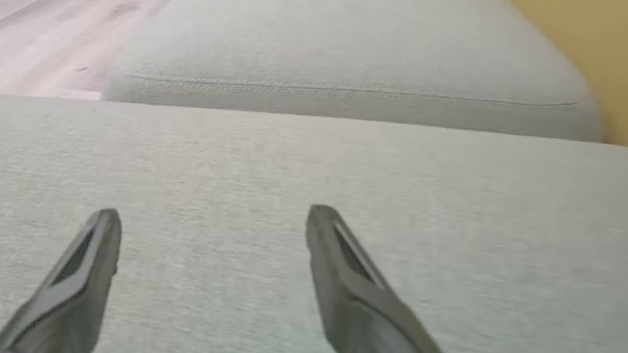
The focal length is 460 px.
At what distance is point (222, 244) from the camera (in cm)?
21.5

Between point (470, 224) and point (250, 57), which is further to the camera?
point (250, 57)

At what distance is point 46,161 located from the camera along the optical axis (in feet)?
0.84

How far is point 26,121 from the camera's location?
12.07 inches

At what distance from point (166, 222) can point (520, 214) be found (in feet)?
0.60

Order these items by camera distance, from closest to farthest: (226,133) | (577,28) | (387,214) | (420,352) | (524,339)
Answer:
(420,352) → (524,339) → (387,214) → (226,133) → (577,28)

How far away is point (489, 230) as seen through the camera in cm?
25.4

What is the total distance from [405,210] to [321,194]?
44 mm

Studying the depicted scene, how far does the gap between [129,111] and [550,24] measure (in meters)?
0.63

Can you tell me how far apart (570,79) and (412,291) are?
44.0 centimetres

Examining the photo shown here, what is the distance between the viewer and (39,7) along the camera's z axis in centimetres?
179.6

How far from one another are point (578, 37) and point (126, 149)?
0.60 meters

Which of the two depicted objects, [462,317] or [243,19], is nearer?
[462,317]

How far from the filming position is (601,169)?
327mm

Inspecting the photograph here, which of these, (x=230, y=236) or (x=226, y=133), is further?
(x=226, y=133)

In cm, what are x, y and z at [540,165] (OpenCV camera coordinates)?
(13.7, -0.6, 32.3)

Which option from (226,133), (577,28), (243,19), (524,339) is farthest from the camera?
(577,28)

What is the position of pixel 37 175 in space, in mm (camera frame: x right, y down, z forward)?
(-159, -1, 242)

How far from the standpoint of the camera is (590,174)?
319 millimetres

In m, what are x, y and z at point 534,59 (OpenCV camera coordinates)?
(0.235, -0.127, 0.569)

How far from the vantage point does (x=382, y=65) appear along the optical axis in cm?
52.2

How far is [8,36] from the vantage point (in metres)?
1.50

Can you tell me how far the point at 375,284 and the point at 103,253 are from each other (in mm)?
53
